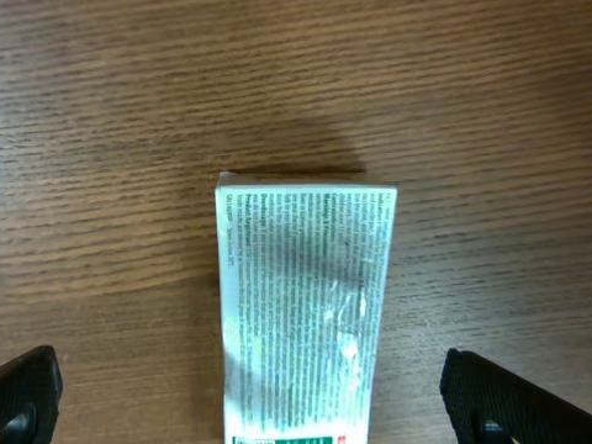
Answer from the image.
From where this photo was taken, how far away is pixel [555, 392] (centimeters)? 18.4 cm
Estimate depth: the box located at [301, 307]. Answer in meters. 0.119 m
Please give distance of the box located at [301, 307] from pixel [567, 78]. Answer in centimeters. 11.7 cm
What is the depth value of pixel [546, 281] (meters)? 0.165 m
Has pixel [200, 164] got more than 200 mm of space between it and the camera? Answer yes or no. no
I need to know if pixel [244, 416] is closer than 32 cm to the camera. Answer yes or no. yes
